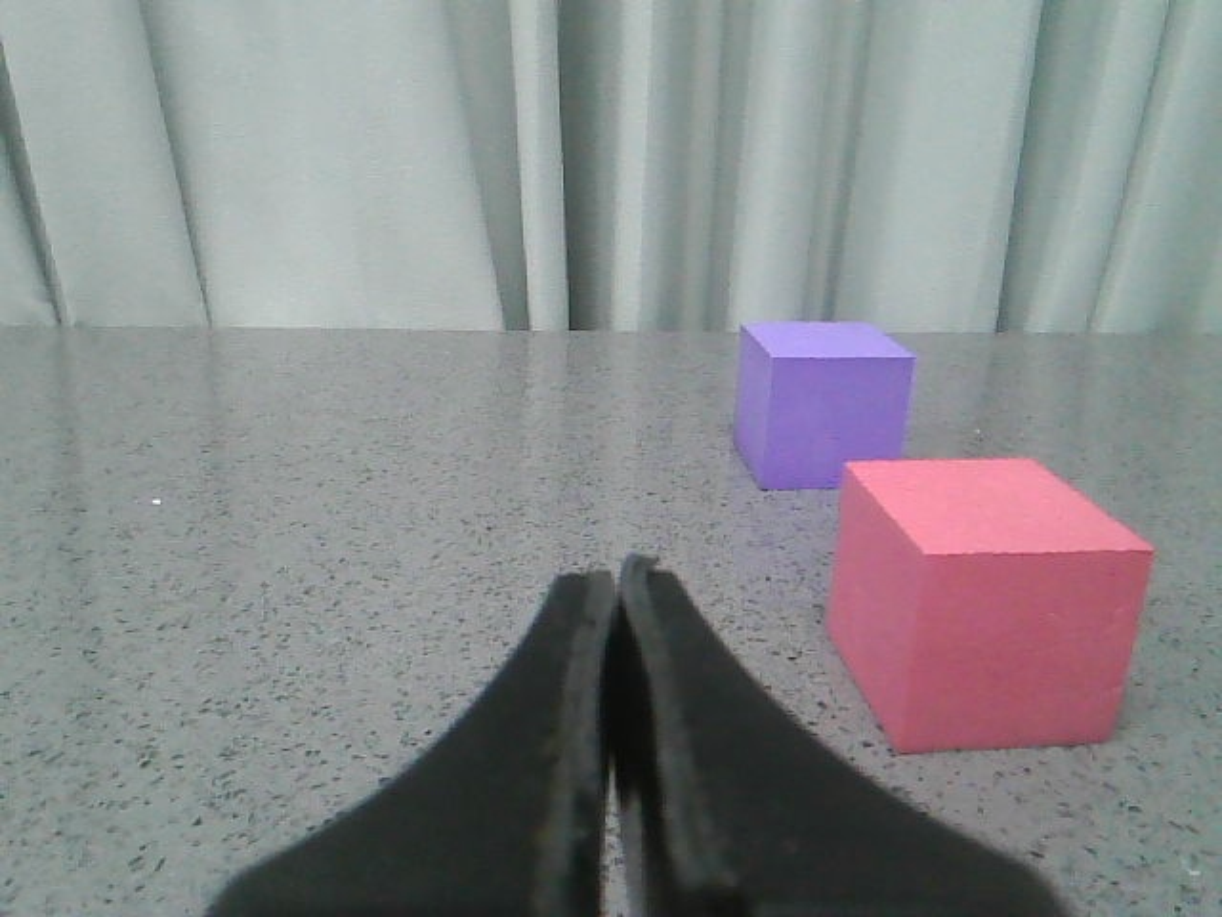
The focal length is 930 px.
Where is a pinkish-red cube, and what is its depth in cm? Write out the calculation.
Position in the image: (990, 591)
Edge pixels: (829, 607), (1142, 602)
Size in pixels = √((1142 - 829)² + (607 - 602)²) = 313 px
Real size ≈ 8.6 cm
Depth = focal length · real size / size in pixels = 930 · 8.6 / 313 = 25.6 cm
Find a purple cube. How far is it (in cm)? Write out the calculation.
Position in the image: (825, 386)
Edge pixels: (738, 403), (908, 408)
Size in pixels = √((908 - 738)² + (408 - 403)²) = 170 px
Real size ≈ 7.7 cm
Depth = focal length · real size / size in pixels = 930 · 7.7 / 170 = 42.1 cm
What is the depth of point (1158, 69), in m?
0.623
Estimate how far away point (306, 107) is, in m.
0.600
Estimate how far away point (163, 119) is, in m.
0.598
